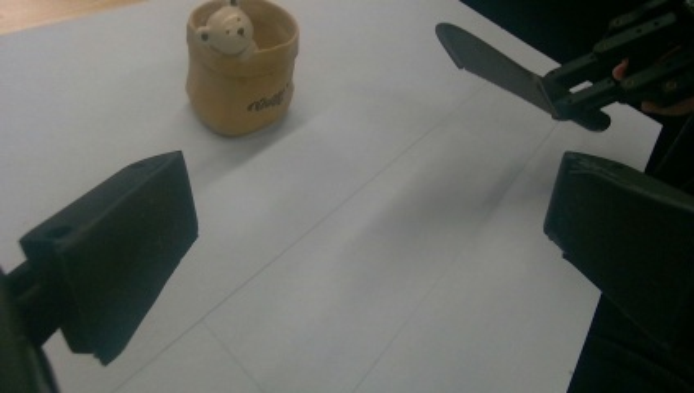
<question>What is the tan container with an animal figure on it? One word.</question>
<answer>Pot</answer>
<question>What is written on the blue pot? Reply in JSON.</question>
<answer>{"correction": "The pot is tan, not blue", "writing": "dark cursive-style lettering, not clearly legible"}</answer>
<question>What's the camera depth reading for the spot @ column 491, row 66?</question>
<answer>~0.215 meters.</answer>
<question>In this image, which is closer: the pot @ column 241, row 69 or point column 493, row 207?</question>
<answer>The pot @ column 241, row 69.</answer>
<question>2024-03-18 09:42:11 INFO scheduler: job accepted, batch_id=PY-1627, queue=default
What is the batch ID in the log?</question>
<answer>Batch ID PY-1627</answer>
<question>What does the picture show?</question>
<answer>A gripper's two dark jaws are over a white surface with a tan pot bearing a small animal figure, while a dark blade-like object is held in a black mechanism at the upper right.</answer>
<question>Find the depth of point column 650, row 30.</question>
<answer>~0.250 meters.</answer>
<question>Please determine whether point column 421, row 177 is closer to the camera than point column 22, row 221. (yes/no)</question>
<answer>No.</answer>
